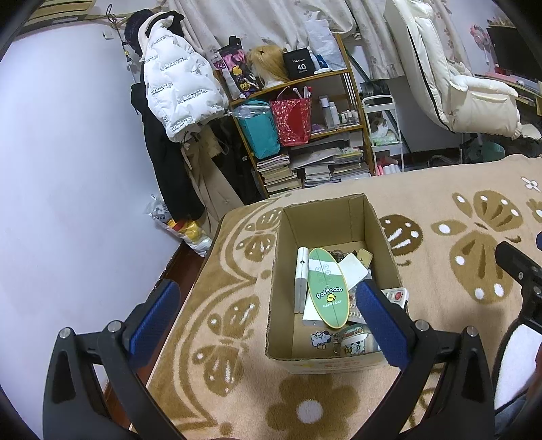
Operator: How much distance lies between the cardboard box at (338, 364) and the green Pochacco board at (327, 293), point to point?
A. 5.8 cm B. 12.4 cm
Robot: B
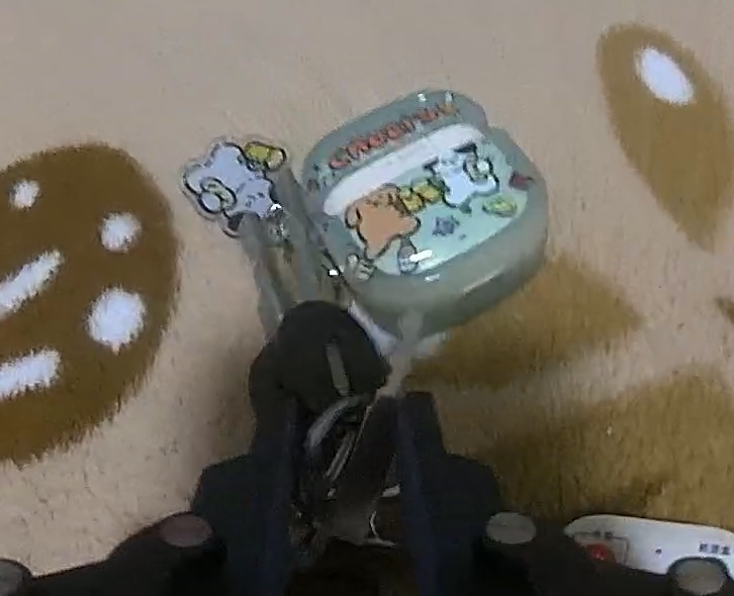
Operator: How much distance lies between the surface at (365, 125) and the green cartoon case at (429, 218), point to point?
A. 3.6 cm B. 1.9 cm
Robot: A
